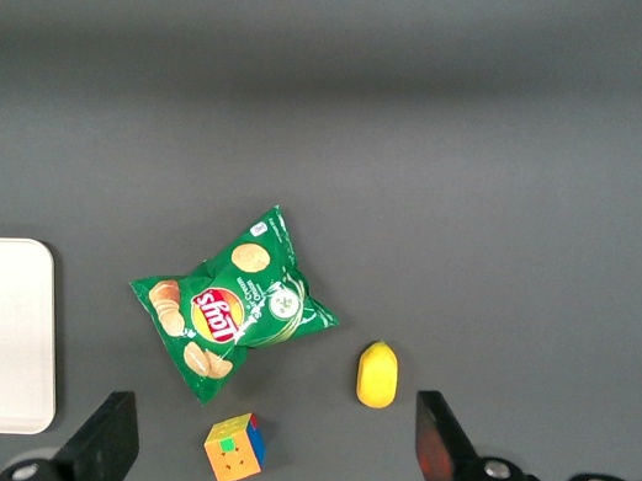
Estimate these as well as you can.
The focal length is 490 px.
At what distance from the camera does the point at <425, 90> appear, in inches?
23.1 inches.

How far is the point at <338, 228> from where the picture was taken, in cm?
60.0 centimeters.

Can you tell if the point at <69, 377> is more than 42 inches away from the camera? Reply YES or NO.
NO.

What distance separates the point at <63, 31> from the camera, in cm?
57.1 centimeters.

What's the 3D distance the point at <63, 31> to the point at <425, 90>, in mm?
437 millimeters.

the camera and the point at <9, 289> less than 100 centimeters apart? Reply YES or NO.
YES.

